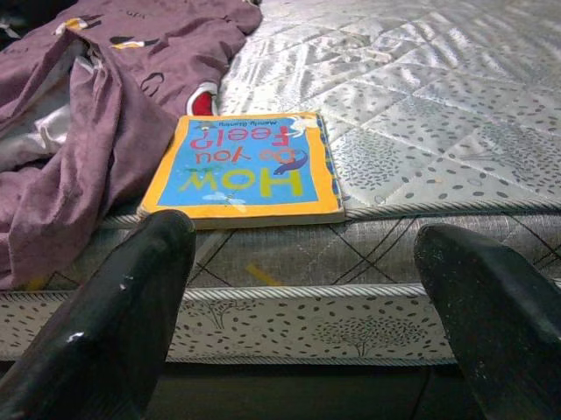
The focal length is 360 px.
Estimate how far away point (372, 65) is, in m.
0.526
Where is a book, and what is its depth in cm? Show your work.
Pixel: (244, 171)
Edges: (155, 174), (333, 168)
Span in pixels = sqrt((333 - 155)^2 + (174 - 168)^2) = 178 px
True span ≈ 16.3 cm
Depth = focal length * true span / span in pixels = 360 * 16.3 / 178 = 33.0 cm
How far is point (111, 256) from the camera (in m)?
0.072
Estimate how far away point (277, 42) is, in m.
0.660
